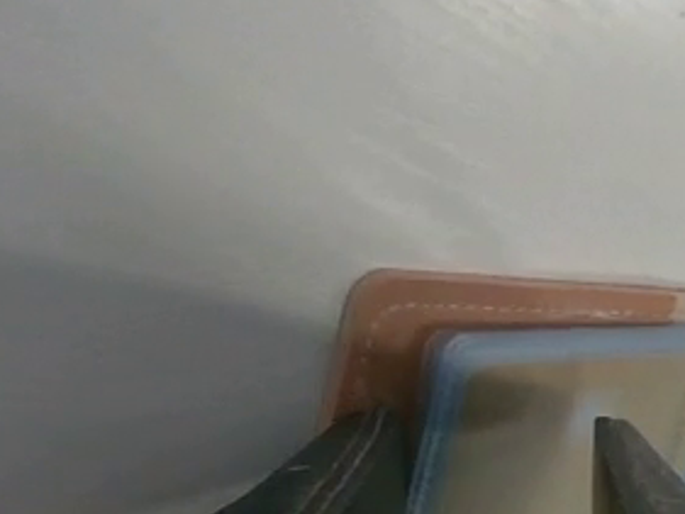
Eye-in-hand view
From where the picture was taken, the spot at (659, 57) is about 0.15 m away.
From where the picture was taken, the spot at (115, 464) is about 0.14 m away.
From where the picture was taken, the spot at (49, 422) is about 0.13 m away.
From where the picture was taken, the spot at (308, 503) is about 0.11 m away.
